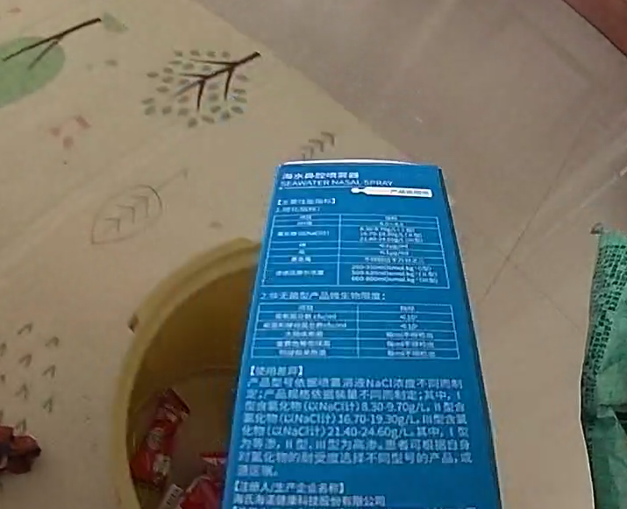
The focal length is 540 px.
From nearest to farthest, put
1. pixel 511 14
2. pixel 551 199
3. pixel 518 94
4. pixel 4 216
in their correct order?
pixel 4 216, pixel 551 199, pixel 518 94, pixel 511 14

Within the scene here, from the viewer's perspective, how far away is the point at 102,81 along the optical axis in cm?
78.7

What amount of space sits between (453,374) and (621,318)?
6.5cm

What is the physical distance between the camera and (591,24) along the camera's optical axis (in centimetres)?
188.2

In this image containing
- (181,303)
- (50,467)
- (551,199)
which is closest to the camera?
(181,303)

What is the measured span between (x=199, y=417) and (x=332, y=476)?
500 mm

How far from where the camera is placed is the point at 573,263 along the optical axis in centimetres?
96.6

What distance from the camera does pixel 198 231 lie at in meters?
0.70

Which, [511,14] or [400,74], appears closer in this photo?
[400,74]

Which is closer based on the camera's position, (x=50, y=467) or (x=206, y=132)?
(x=50, y=467)

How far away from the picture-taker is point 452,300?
0.384ft

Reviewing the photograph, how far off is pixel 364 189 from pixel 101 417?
1.619 feet

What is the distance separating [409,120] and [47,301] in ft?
2.33

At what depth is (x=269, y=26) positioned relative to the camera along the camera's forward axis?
3.339 ft

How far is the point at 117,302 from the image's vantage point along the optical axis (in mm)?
610

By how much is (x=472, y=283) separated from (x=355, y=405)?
77.4 centimetres

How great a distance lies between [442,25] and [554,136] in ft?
1.32

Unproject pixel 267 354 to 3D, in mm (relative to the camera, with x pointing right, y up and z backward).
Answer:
(-9, -20, -106)

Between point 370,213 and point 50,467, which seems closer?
point 370,213

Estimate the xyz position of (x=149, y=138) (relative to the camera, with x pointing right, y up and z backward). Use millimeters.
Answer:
(-238, 175, -756)

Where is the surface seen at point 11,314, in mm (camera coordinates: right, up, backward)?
(-351, -54, -555)

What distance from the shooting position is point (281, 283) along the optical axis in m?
0.12

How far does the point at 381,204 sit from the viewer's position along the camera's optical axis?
14.3 centimetres
